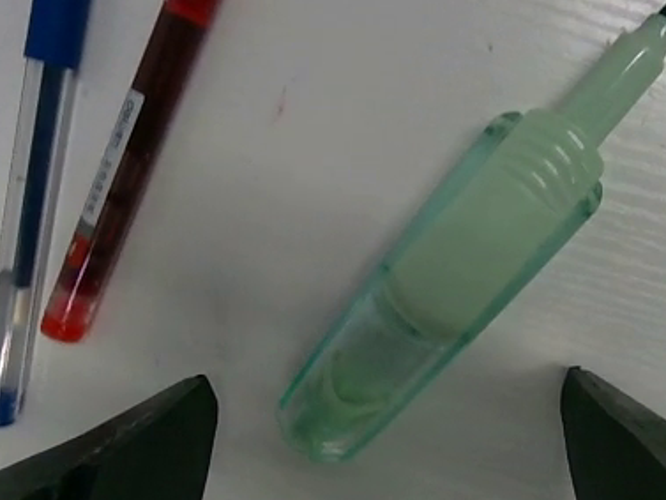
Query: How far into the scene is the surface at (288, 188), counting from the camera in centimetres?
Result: 15.2
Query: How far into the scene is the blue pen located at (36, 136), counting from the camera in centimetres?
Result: 16.2
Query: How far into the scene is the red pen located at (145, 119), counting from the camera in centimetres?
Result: 15.2
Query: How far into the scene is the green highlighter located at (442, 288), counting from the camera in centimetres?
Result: 13.6
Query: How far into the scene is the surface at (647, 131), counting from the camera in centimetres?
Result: 13.4
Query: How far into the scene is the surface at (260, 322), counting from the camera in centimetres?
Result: 15.7
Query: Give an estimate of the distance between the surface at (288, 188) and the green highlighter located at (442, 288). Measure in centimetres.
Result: 4.0
